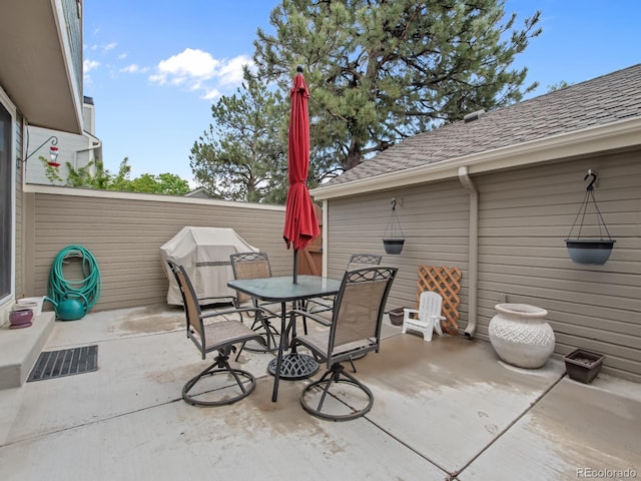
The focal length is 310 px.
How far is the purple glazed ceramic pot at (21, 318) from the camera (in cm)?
348.6
